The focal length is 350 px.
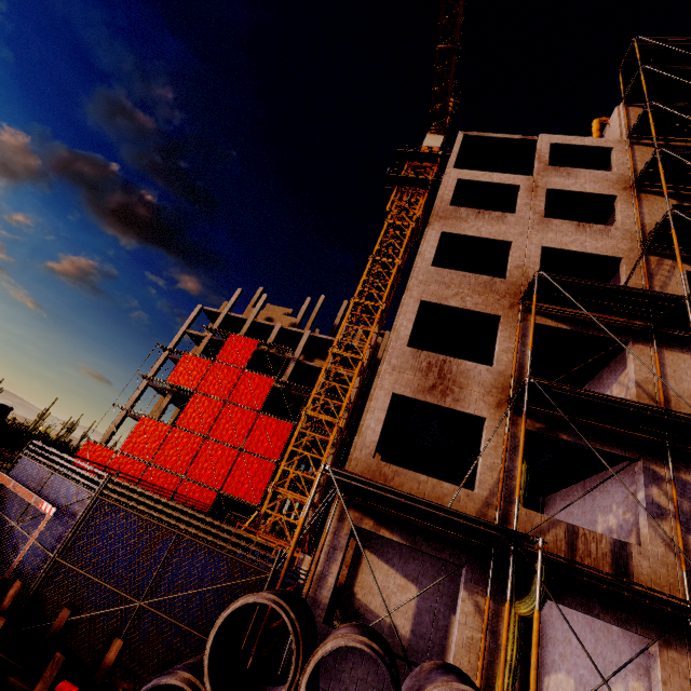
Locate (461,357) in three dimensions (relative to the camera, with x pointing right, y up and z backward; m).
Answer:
(5.42, -0.58, -16.12)

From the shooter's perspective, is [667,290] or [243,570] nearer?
[243,570]

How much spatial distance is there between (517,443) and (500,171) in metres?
17.2

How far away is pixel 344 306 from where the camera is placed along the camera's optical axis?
179 ft

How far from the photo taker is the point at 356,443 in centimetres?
1048

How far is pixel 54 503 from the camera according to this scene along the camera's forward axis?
738cm

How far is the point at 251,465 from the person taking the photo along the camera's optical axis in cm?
3231

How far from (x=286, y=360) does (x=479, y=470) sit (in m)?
33.8

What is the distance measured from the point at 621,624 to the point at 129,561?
10325 mm

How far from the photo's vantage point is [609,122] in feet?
65.6

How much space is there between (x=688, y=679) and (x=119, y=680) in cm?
1078

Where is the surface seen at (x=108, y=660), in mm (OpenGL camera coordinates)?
(-3430, -4555, -5000)

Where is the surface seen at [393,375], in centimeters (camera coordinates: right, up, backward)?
(159, -98, -1145)

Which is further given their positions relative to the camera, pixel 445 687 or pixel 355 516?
pixel 355 516

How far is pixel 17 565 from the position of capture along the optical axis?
6.72 meters

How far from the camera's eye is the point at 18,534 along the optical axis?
7.23 m

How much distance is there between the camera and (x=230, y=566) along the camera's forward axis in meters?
6.07

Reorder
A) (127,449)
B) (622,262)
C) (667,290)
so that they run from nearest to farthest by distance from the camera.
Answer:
(667,290) → (622,262) → (127,449)

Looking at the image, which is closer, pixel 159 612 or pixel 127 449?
pixel 159 612

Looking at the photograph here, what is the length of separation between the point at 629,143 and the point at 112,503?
24.6 m

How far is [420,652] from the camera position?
1365 centimetres

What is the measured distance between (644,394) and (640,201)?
9676mm

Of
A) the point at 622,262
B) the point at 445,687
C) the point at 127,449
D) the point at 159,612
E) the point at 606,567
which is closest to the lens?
the point at 445,687
